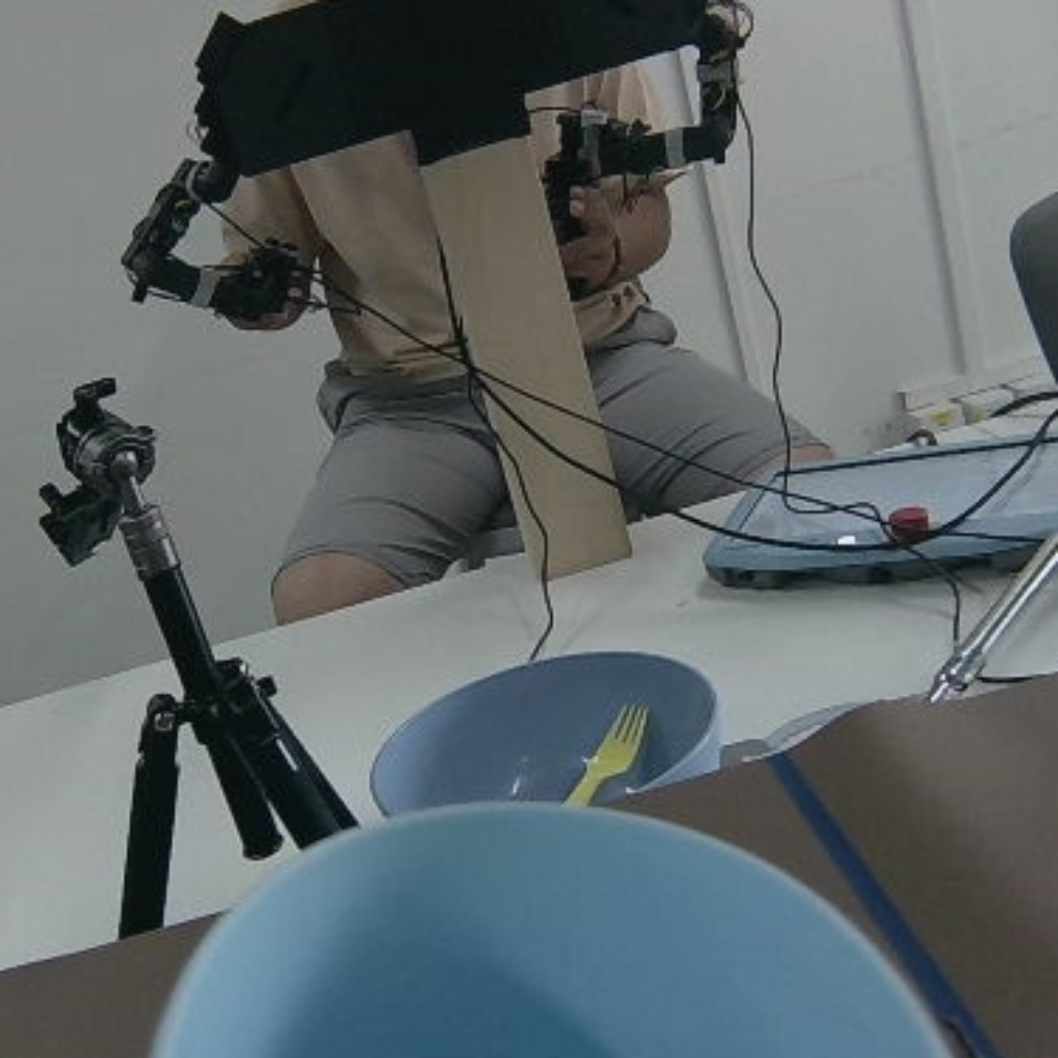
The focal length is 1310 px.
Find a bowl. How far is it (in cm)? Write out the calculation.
Location: (509, 737)
Edges: (388, 739), (717, 721)
Apparent size = √((717 - 388)² + (739 - 721)²) = 329 px
Real size ≈ 19.0 cm
Distance = focal length · real size / apparent size = 1310 · 19.0 / 329 = 75.7 cm
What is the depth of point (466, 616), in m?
1.189
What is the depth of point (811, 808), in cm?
57.4
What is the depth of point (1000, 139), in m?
2.480
